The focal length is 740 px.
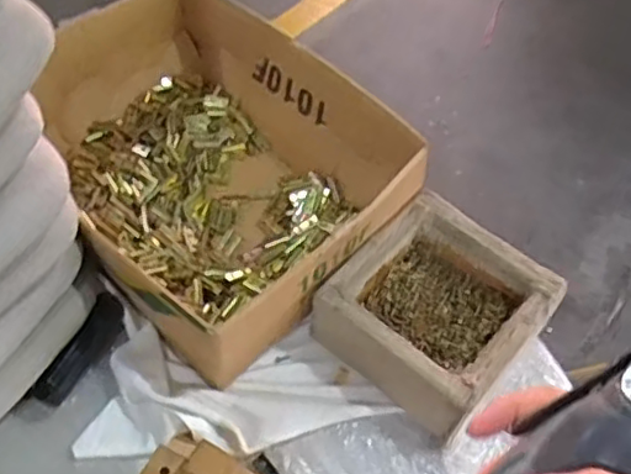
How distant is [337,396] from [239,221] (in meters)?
0.219

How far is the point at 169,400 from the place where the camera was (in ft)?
2.059

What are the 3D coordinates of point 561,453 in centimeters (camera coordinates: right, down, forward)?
(11.9, 10.5, 35.9)

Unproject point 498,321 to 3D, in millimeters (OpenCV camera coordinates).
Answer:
(171, 79, 692)

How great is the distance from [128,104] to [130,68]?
0.042m

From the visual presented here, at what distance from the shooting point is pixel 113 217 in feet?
2.494

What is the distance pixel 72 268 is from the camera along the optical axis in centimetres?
64.5

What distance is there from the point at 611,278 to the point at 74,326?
1414 millimetres

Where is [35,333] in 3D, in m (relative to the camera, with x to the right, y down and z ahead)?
(-0.241, 0.083, 0.636)

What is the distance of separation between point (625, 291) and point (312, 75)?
1205 mm

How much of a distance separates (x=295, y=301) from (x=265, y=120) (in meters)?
0.285

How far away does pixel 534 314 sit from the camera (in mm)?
645

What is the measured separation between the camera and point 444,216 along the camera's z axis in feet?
2.326

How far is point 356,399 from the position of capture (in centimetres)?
66.9

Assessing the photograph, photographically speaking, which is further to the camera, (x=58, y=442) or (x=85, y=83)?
(x=85, y=83)

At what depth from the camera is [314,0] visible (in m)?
2.657

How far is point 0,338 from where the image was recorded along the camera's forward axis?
595 mm

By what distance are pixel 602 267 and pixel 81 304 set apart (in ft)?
4.648

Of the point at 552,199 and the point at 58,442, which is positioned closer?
the point at 58,442

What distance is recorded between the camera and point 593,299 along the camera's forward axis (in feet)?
5.442

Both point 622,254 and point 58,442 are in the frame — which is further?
point 622,254

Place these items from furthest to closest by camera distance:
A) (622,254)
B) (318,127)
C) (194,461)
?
(622,254) > (318,127) > (194,461)

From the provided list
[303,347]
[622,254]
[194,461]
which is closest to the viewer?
[194,461]
